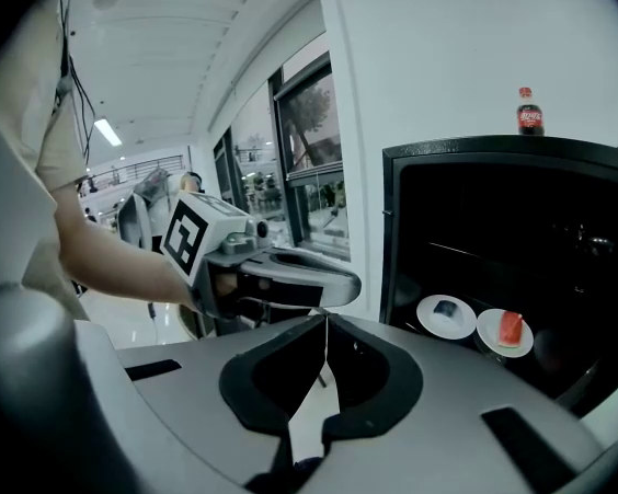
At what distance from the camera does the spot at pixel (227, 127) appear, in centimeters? Estimated at 203.4 cm.
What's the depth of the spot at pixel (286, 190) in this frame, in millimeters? The depth is 1477 mm.
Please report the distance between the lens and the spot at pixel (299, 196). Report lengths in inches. It's roughly 59.6 in from the lens.
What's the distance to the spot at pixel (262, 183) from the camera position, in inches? Somewhere near 75.6 in.
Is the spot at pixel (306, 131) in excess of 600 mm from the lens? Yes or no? Yes.
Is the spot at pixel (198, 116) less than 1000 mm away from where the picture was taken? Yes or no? No.
